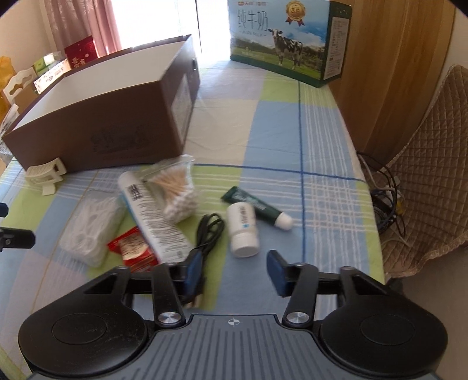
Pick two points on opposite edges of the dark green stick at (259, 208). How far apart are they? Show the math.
Physical size ≈ 8.0 cm
Edges: (226, 191), (292, 226)
Size in the image = √((292 - 226)² + (226 - 191)²) = 75 px
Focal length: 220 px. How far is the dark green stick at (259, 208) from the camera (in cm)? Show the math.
Distance from the camera = focal length · physical size / size in the image = 220 · 8.0 / 75 = 23.5 cm
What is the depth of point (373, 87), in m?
0.510
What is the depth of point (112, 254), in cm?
20.3
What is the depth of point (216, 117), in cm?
33.4
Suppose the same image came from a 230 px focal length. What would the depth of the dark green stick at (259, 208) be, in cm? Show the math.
Distance from the camera = focal length · physical size / size in the image = 230 · 8.0 / 75 = 24.5 cm
